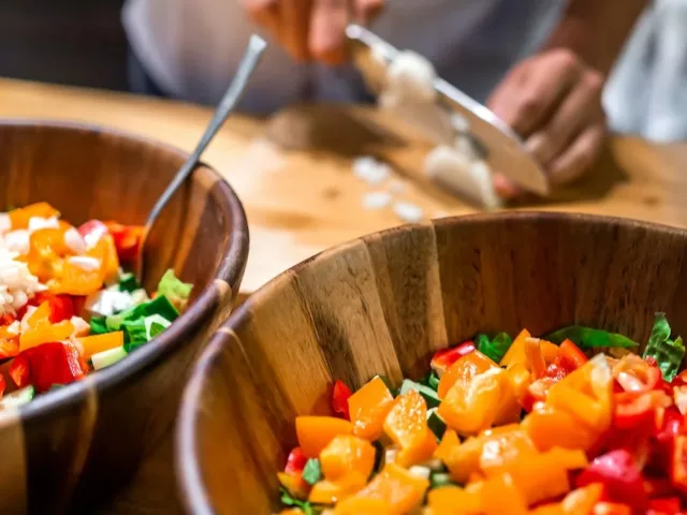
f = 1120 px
Give your best guess for how wide the red pepper piece near [616, 477] is. A rough figure will do. Don't use digits.

one inch

What gripper opening do I need for the diced orange bell pepper near [586, 395]? A rough figure will do. Don't use digits.

one inch

What is the longest dimension of the orange pepper piece near [410, 429]? A rough figure will do. Don't use digits.

one inch

Compute the depth of the red pepper piece near [616, 477] in camera coordinates. A rough figure will do. Don't use digits.

seventeen inches

